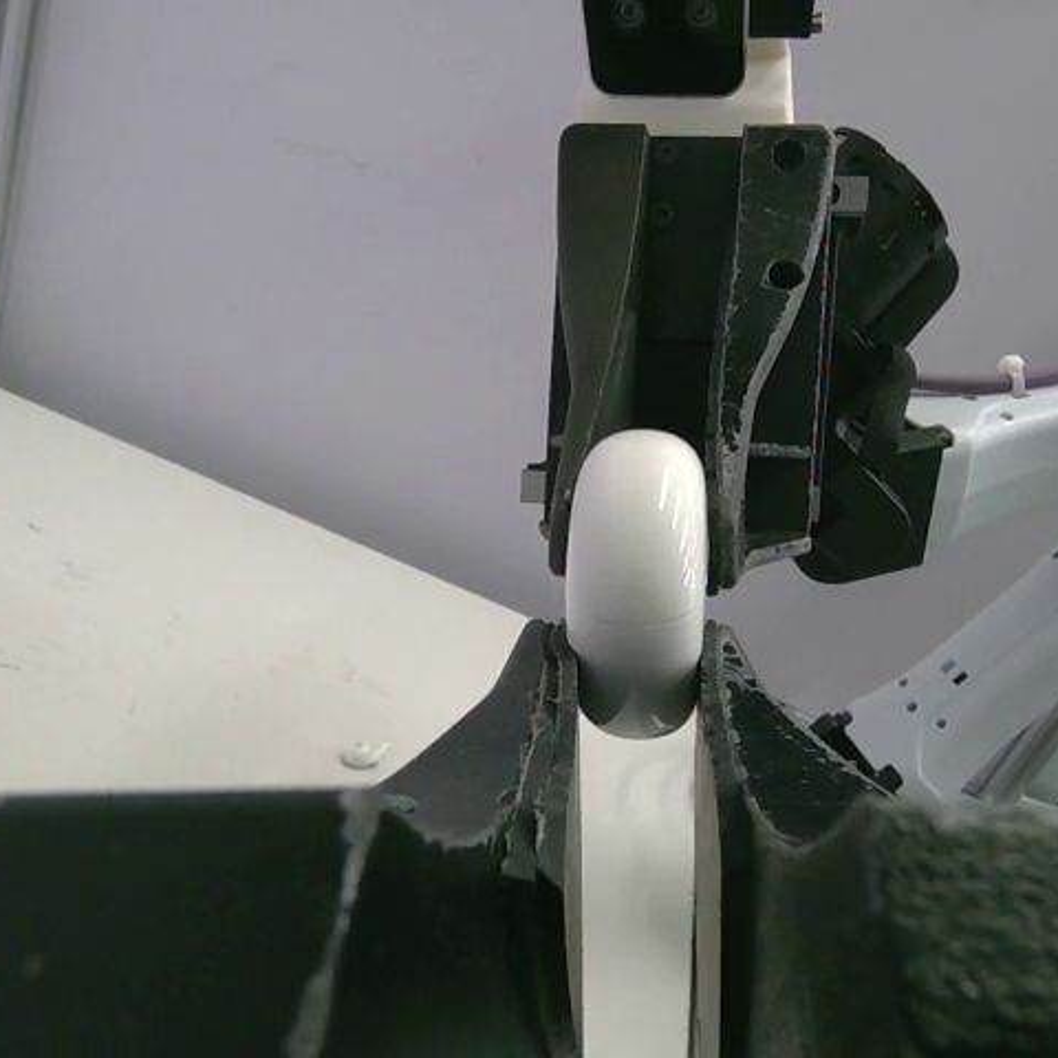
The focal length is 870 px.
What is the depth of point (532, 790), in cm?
8.0
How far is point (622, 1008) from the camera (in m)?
0.443
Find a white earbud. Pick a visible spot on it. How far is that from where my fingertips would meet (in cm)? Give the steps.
Where the fingertips would meet: pixel (645, 642), depth ~ 14.9 cm
White earbud: pixel (635, 549), depth ~ 12.0 cm
Ahead = object depth - fingertip depth = 12.0 - 14.9 = -2.9 cm
Right of the fingertips ~ -0.1 cm
Down from the fingertips ~ -1.6 cm
Straight-line distance = sqrt(ahead**2 + right**2 + down**2) = sqrt((-2.9)**2 + (-0.1)**2 + (-1.6)**2) = 3.3 cm
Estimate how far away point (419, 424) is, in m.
0.757
